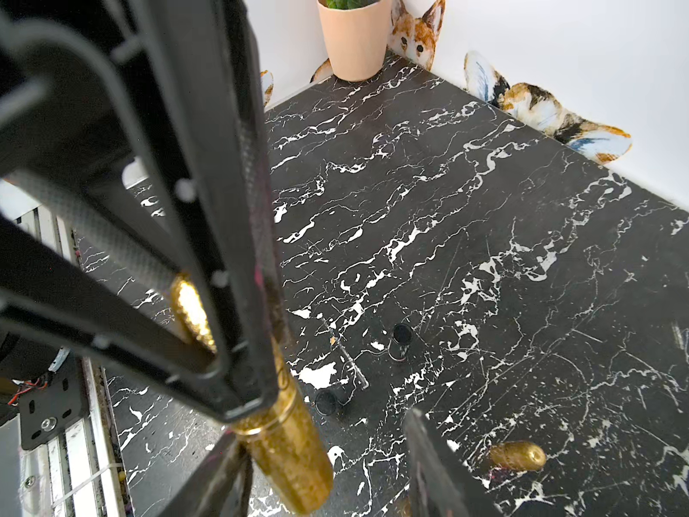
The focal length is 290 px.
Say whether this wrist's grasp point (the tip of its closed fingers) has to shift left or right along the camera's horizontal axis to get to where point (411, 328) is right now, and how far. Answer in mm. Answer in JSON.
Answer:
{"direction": "right", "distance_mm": 81}

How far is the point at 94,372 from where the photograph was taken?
35.3 cm

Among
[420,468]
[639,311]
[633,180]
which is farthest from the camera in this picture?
[633,180]

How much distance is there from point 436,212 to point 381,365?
0.217m

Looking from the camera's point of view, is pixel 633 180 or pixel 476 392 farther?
pixel 633 180

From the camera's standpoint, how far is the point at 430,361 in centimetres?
32.3

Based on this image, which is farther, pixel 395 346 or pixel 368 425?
pixel 395 346

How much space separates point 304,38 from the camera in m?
0.582

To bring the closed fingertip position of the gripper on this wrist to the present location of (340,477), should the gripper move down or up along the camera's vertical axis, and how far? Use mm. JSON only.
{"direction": "down", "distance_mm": 145}

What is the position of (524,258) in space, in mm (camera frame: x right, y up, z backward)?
(224, 0, -374)

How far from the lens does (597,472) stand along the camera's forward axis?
0.266m

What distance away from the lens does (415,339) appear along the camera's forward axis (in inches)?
13.21

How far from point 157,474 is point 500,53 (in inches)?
28.74

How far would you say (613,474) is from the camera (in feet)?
0.867

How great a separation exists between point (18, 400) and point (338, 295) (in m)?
0.409

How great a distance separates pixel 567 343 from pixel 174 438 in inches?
17.15

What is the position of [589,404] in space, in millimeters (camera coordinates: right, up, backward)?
(237, -133, -292)

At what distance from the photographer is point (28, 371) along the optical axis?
12.69 inches

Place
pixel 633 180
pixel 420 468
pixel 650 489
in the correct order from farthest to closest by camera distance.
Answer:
1. pixel 633 180
2. pixel 650 489
3. pixel 420 468

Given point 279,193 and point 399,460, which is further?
point 279,193

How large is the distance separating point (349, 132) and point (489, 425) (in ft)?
1.498

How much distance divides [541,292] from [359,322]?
216 millimetres

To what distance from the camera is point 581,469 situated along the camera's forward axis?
0.268 meters

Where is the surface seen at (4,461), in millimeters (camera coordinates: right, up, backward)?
(-382, -213, -304)

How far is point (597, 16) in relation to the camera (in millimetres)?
390

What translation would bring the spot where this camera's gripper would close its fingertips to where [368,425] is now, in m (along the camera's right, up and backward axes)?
(0.028, -0.108, -0.202)

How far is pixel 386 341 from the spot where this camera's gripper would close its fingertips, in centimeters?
25.1
